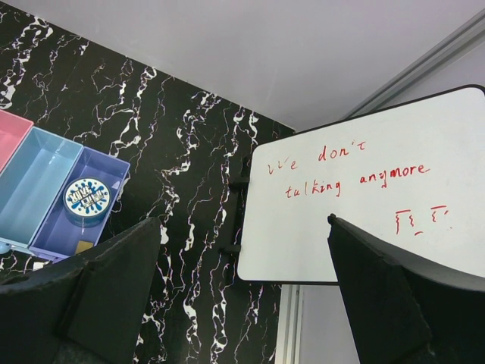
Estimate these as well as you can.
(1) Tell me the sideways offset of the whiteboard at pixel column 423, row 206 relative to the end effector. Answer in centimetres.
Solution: 25 centimeters to the right
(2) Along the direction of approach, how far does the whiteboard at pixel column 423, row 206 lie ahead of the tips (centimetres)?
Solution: 16 centimeters
